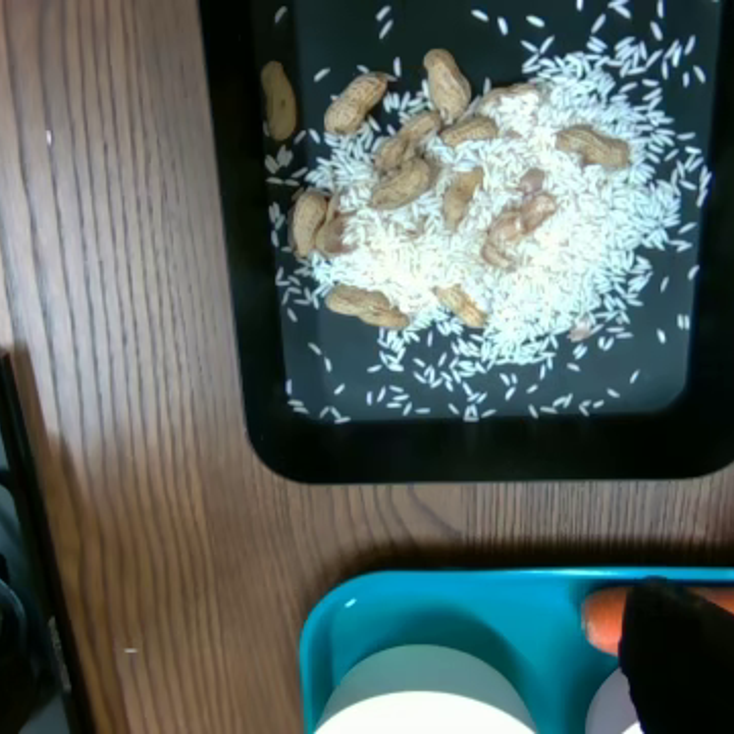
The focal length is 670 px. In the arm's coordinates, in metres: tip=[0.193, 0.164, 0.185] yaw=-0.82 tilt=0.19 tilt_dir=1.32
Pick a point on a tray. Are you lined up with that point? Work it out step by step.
Tray: pixel (645, 439)
Spot straight below the gripper: (354, 320)
Gap right in the image ≈ 0.119 m
Gap up in the image ≈ -0.043 m
Image right, in the arm's axes = (cos(yaw), sin(yaw)) = (cos(-0.82), sin(-0.82)) = (0.682, -0.731)
Image up, in the arm's axes = (-sin(yaw), cos(yaw)) = (0.731, 0.682)
Move = gap right × image right + gap up × image up = 0.119 × (0.682, -0.731) + (-0.043) × (0.731, 0.682) = (0.050, -0.116) m
Goal = tip + move = (0.193, 0.164) + (0.050, -0.116) = (0.243, 0.048) m
Distance to move = √(0.050² + (-0.116)²) = 0.126 m
Lined up (within 0.02 m)? 0.126 ≥ 0.02, so no
